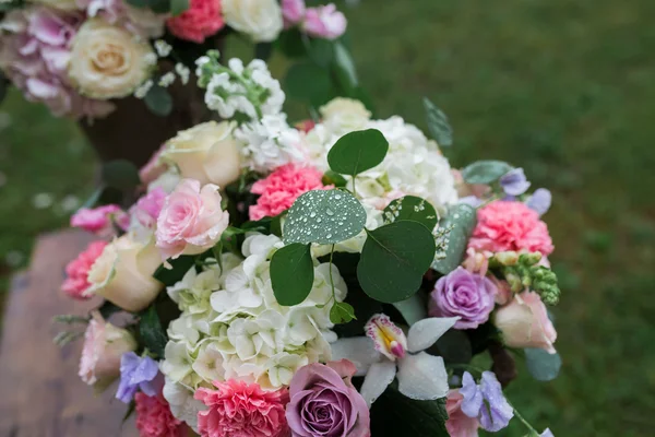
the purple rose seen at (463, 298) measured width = 4.9 cm
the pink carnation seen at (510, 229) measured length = 6.1 cm
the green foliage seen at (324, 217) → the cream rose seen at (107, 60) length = 40.0 cm
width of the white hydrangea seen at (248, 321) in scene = 14.0 cm
